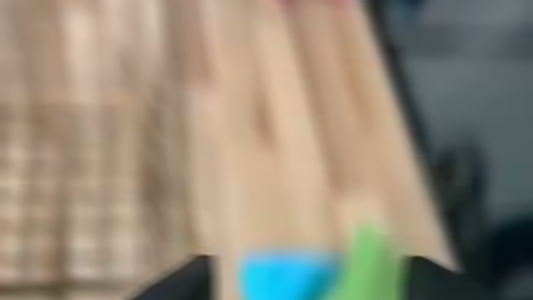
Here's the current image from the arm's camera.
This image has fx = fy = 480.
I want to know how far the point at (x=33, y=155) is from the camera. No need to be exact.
38cm
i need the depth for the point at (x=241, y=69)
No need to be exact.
47cm
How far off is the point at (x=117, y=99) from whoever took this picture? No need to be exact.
42cm
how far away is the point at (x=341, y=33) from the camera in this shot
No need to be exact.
52cm
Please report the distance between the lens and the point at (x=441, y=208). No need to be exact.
43cm
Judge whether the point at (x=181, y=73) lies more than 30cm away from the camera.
yes
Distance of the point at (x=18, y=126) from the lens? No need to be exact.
39cm
